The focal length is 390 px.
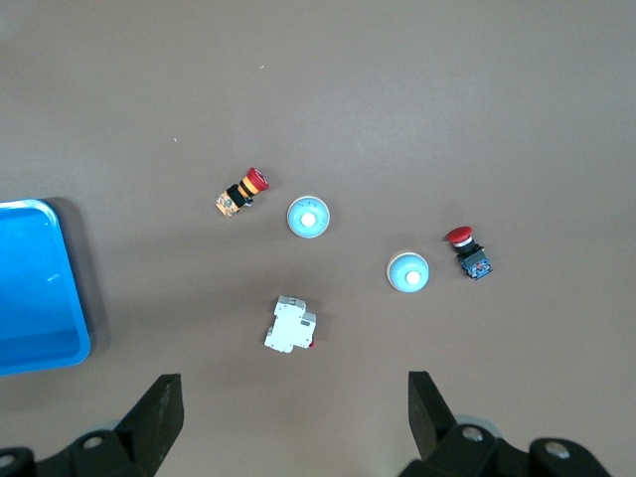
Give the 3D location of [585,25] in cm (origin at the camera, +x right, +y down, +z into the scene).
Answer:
(37.9, -30.7, 54.5)

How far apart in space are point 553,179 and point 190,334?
2.029ft

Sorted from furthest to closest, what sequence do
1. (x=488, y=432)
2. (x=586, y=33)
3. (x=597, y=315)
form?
1. (x=597, y=315)
2. (x=586, y=33)
3. (x=488, y=432)

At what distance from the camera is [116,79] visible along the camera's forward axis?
554 mm

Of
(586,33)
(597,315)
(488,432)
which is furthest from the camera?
(597,315)

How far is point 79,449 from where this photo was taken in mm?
100

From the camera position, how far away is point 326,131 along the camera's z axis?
1.866 ft

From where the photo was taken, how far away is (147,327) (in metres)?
0.620

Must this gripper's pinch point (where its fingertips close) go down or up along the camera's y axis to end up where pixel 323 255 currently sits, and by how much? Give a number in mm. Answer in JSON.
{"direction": "up", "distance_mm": 35}

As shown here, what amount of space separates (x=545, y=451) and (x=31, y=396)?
795mm

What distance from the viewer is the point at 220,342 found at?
2.051ft

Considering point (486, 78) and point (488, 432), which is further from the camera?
point (486, 78)

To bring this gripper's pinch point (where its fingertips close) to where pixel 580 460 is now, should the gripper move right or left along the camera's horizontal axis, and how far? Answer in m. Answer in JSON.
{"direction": "right", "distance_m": 0.073}

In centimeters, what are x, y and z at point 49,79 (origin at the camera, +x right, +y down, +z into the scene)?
(-39.4, -23.4, 55.3)

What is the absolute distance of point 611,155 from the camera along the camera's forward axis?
57.6 centimetres

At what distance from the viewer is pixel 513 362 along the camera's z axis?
63.4 centimetres

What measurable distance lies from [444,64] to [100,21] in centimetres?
49.5

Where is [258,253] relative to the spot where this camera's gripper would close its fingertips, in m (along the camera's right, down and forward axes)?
(-0.085, -0.038, 0.437)

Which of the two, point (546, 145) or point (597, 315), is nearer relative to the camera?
point (546, 145)

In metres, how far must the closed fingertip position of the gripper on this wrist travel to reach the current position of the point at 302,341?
0.435

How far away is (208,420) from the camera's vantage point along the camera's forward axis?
2.130ft

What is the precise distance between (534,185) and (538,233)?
0.246 feet

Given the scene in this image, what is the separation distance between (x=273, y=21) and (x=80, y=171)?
0.362m

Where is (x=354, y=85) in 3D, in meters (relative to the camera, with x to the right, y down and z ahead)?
(0.049, -0.224, 0.558)

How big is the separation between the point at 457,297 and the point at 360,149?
281 mm

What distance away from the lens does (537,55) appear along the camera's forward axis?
1.809ft

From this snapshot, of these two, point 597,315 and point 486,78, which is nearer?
point 486,78
